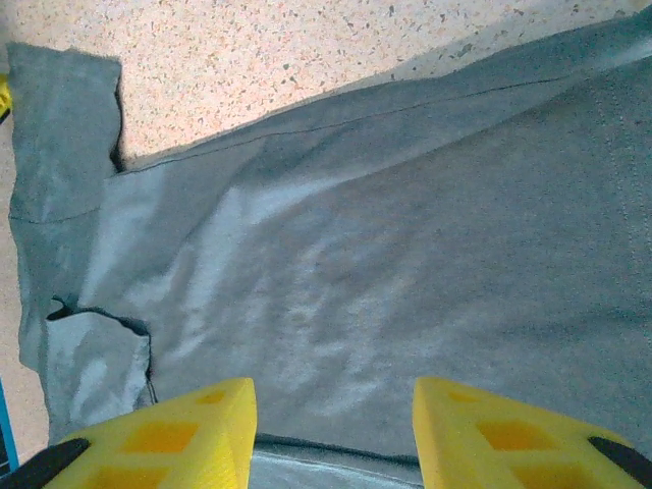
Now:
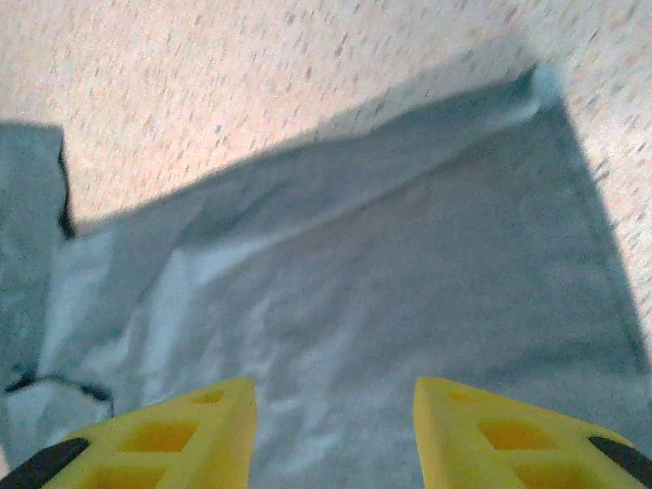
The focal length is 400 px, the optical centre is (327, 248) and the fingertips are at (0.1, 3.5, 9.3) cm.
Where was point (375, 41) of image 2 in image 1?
out of view
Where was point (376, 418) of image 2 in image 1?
[424, 366]
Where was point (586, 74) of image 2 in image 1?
out of view
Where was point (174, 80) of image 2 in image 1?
[242, 13]
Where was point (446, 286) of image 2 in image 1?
[517, 238]
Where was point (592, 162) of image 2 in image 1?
out of view
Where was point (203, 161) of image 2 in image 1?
[267, 99]
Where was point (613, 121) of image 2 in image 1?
out of view
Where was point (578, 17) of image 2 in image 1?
out of view
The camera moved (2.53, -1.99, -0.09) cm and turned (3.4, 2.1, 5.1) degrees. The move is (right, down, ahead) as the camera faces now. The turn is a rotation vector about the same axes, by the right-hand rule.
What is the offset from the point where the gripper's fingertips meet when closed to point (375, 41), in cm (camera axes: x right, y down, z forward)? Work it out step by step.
Match in image 1: out of view, so can't triangulate
Estimated depth ≈ 19.6 cm
Right of the camera ≈ 2.4 cm
Down from the camera ≈ -10.3 cm
Offset = (right, down, depth) - fingertips = (2.4, -10.3, 19.6) - (0.1, 3.5, 9.3) = (2.3, -13.8, 10.3) cm
Between the fingers? no
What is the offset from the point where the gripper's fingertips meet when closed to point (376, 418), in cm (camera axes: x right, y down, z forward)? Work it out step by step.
Match in image 1: (424, 366)
Lens distortion: small
Without the rotation = (424, 366) rotated by (-3.4, -2.1, -5.1) degrees = (422, 382)
Parallax in x = 422 - 376 = 46 px
Pixels from centre = 422 - 327 = 95 px
Depth = (focal length * move right - pixels from centre * move ahead) / parallax = (400 * 2.53 - 95 * (-0.09)) / 46 = (1012 - (-8.55)) / 46 = 1020.55 / 46 = 22.2 cm
Right of the camera = (x - centre x) * depth / focal length = (376 - 327) * 22.2 / 400 = 2.7 cm
Down from the camera = (y - centre y) * depth / focal length = (418 - 248) * 22.2 / 400 = 9.4 cm
Offset = (right, down, depth) - fingertips = (2.7, 9.4, 22.2) - (0.1, 3.5, 9.3) = (2.6, 5.9, 12.9) cm
Between the fingers? no
